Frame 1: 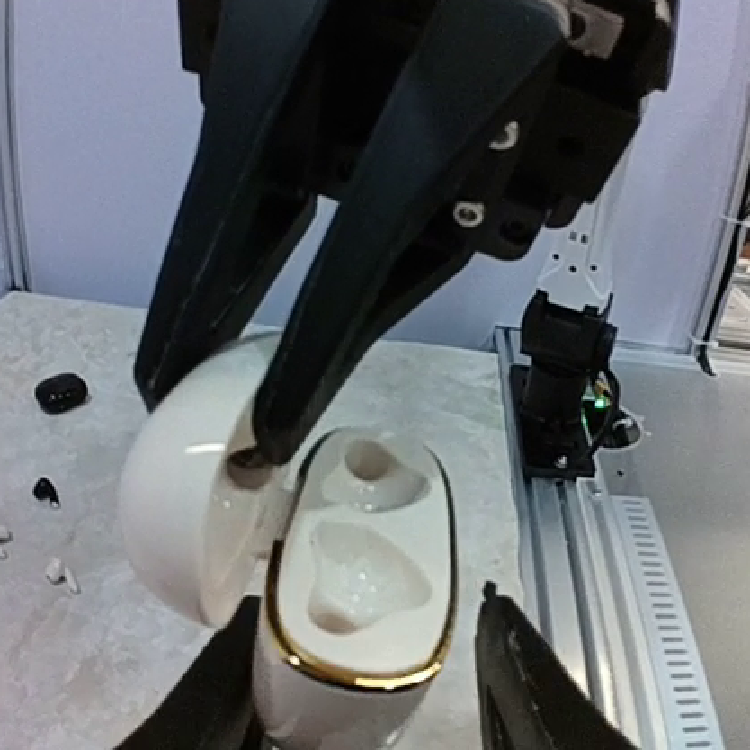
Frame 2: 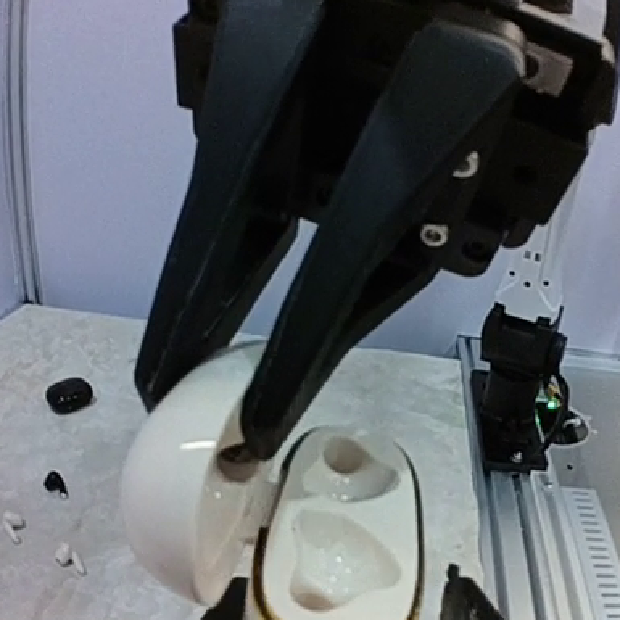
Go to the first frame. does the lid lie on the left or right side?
left

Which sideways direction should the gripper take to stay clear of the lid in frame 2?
right

